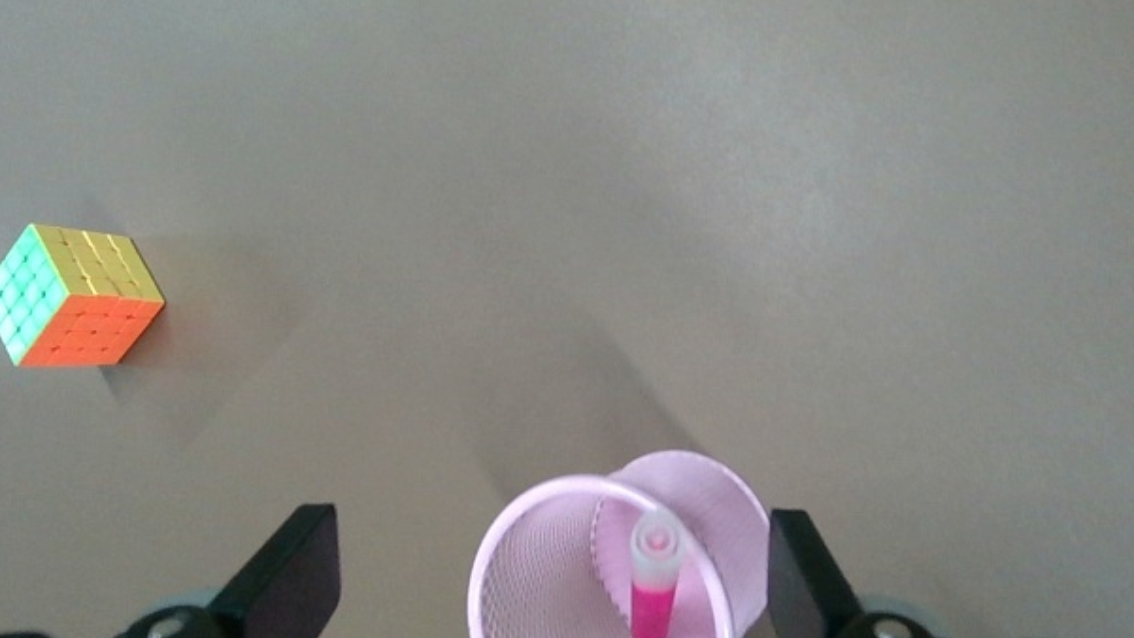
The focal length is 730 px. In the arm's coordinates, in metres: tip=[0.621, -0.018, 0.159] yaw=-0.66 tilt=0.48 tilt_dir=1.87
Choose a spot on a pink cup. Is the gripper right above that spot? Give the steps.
Pink cup: pixel (555, 627)
Going straight down, the gripper lands at: (640, 516)
Offset right in the image ~ -0.054 m
Offset up in the image ~ -0.049 m
Image right, in the arm's axes = (cos(yaw), sin(yaw)) = (cos(-0.66), sin(-0.66)) = (0.790, -0.613)
Image up, in the arm's axes = (-sin(yaw), cos(yaw)) = (0.613, 0.790)
Move = offset right * image right + offset up * image up = -0.054 * (0.790, -0.613) + (-0.049) * (0.613, 0.790) = (-0.073, -0.006) m
New position = tip + move = (0.621, -0.018) + (-0.073, -0.006) = (0.548, -0.024) m
Distance to move = sqrt((-0.073)**2 + (-0.006)**2) = 0.073 m
Lined up (within 0.02 m)? 0.073 >= 0.02, so no
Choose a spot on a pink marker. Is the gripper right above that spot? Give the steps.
Pink marker: pixel (650, 580)
Going straight down, the gripper lands at: (640, 516)
Offset right in the image ~ -0.001 m
Offset up in the image ~ -0.020 m
Image right, in the arm's axes = (cos(yaw), sin(yaw)) = (cos(-0.66), sin(-0.66)) = (0.790, -0.613)
Image up, in the arm's axes = (-sin(yaw), cos(yaw)) = (0.613, 0.790)
Move = offset right * image right + offset up * image up = -0.001 * (0.790, -0.613) + (-0.020) * (0.613, 0.790) = (-0.013, -0.015) m
New position = tip + move = (0.621, -0.018) + (-0.013, -0.015) = (0.608, -0.033) m
Distance to move = sqrt((-0.013)**2 + (-0.015)**2) = 0.01985 m
Lined up (within 0.02 m)? 0.01985 < 0.02, so yes
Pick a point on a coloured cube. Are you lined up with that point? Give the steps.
Coloured cube: pixel (76, 297)
Going straight down, the gripper lands at: (640, 516)
Offset right in the image ~ -0.345 m
Offset up in the image ~ 0.098 m
Image right, in the arm's axes = (cos(yaw), sin(yaw)) = (cos(-0.66), sin(-0.66)) = (0.790, -0.613)
Image up, in the arm's axes = (-sin(yaw), cos(yaw)) = (0.613, 0.790)
Move = offset right * image right + offset up * image up = -0.345 * (0.790, -0.613) + 0.098 * (0.613, 0.790) = (-0.212, 0.289) m
New position = tip + move = (0.621, -0.018) + (-0.212, 0.289) = (0.409, 0.271) m
Distance to move = sqrt((-0.212)**2 + 0.289**2) = 0.358 m
Lined up (within 0.02 m)? 0.358 >= 0.02, so no
